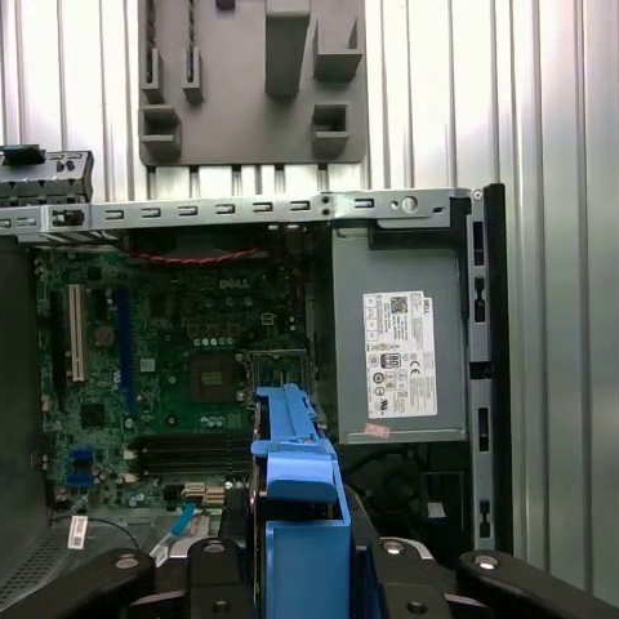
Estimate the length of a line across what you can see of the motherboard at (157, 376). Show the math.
Real size ≈ 24.4 cm
Edges: (42, 380), (311, 372)
Size in the image = √((311 - 42)² + (380 - 372)²) = 269 px
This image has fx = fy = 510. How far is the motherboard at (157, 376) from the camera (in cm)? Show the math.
Depth = focal length · real size / size in the image = 510 · 24.4 / 269 = 46.3 cm
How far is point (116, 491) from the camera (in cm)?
46.2
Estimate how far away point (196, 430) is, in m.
0.46
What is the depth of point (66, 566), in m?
0.40
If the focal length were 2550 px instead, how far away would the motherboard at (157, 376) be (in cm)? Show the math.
Depth = focal length · real size / size in the image = 2550 · 24.4 / 269 = 231.3 cm
